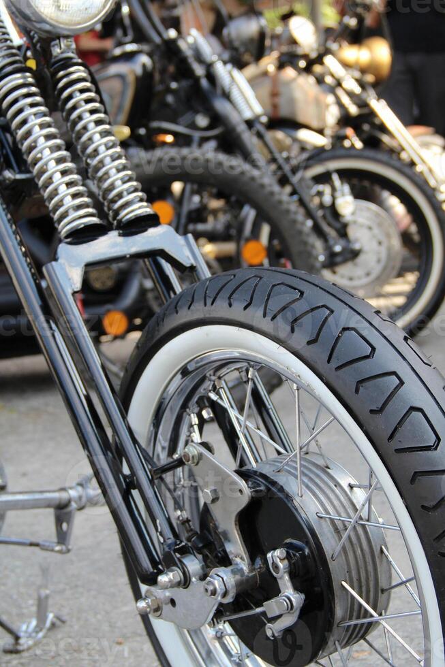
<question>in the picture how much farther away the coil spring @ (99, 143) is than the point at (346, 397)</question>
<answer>Relative to the camera, the coil spring @ (99, 143) is deeper than the point at (346, 397) by 0.25 m.</answer>
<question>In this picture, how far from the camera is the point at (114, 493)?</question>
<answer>Looking through the camera, the point at (114, 493) is about 1.57 m away.</answer>
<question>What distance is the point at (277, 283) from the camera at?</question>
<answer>The depth of the point at (277, 283) is 1.51 m.</answer>
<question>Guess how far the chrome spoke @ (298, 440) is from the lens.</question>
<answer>The range from the camera to the chrome spoke @ (298, 440) is 1.54 m.</answer>
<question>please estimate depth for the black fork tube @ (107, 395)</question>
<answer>The z-distance from the camera to the black fork tube @ (107, 395) is 1.59 m.</answer>
